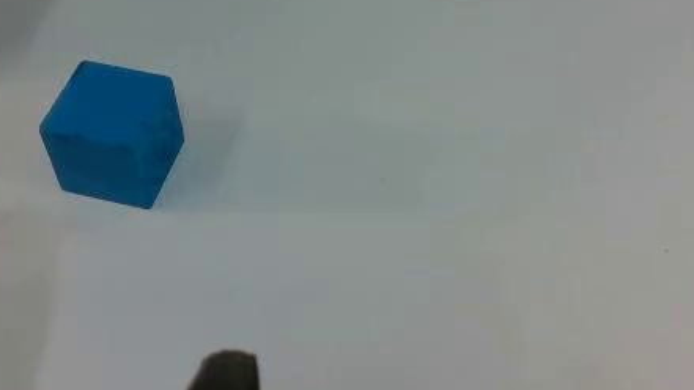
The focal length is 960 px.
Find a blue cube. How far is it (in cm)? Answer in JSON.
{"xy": [112, 132], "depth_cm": 45.0}
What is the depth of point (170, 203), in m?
0.482
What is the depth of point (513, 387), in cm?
41.0
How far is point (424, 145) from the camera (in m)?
0.500
